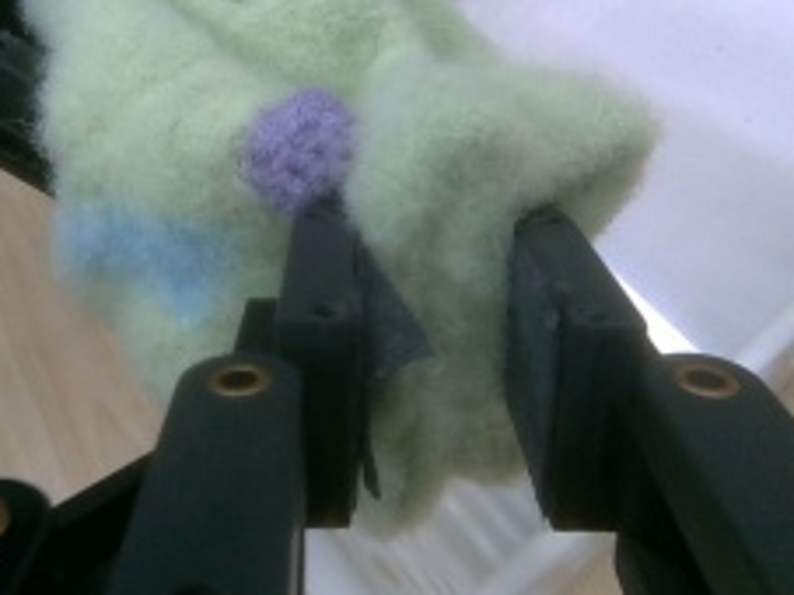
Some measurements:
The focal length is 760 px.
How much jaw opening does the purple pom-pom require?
About 0.014 meters.
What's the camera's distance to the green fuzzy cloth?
About 0.103 meters.
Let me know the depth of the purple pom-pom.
About 0.091 meters.
